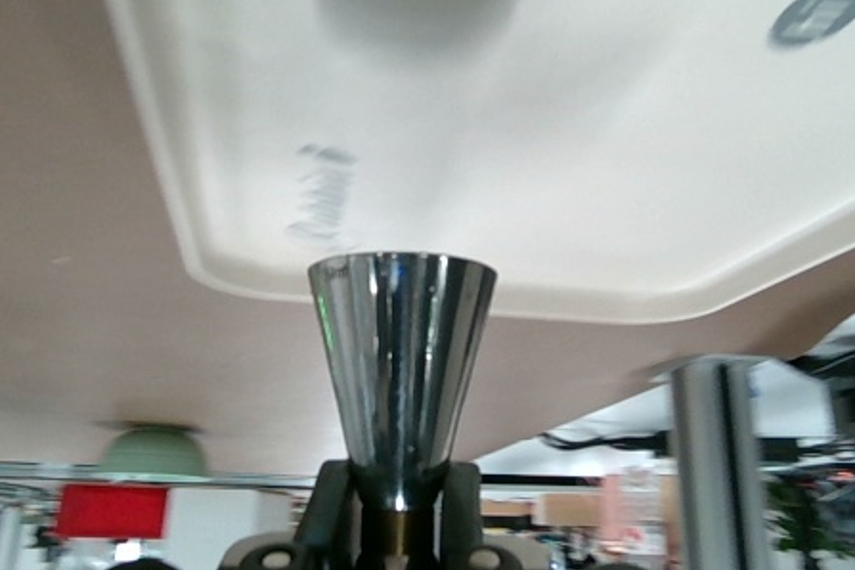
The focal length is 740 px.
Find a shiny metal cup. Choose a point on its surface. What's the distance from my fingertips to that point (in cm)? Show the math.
Where the fingertips would meet: pixel (397, 533), depth: about 16.4 cm
Shiny metal cup: pixel (402, 316), depth: about 13.8 cm
Ahead = object depth - fingertip depth = 13.8 - 16.4 = -2.6 cm
Right of the fingertips: about 0.3 cm
Down from the fingertips: about -5.0 cm
Straight-line distance = sqrt(ahead^2 + right^2 + down^2) = sqrt((-2.6)^2 + 0.3^2 + (-5.0)^2) = 5.6 cm
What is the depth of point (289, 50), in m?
0.169
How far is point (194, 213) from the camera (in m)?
0.249
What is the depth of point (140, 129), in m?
0.209
